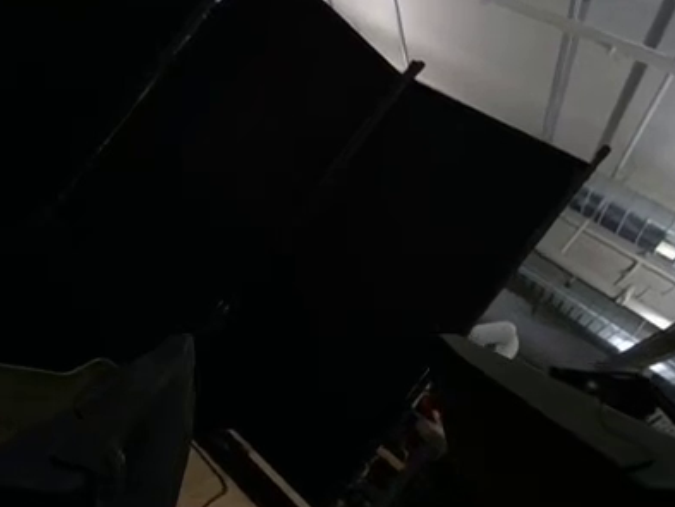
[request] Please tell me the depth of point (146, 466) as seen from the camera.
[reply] 0.07 m
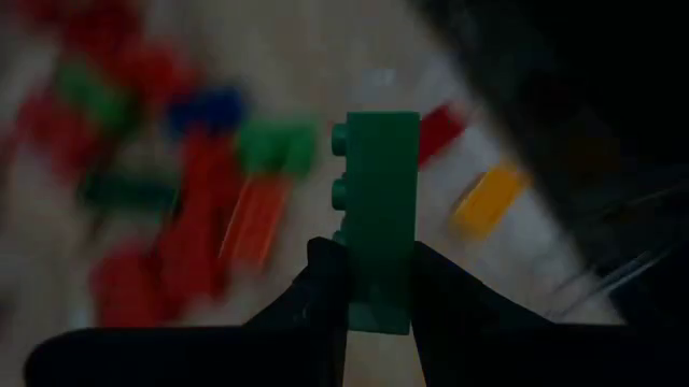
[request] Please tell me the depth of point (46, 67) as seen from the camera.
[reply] 0.30 m
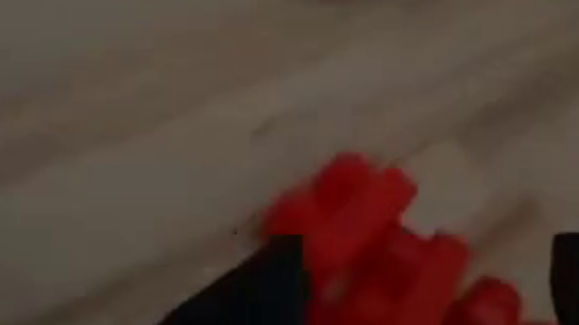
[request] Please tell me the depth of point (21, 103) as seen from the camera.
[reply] 0.29 m
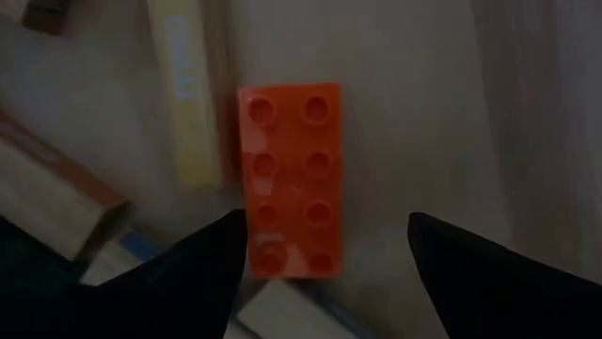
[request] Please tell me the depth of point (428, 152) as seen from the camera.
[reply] 0.11 m
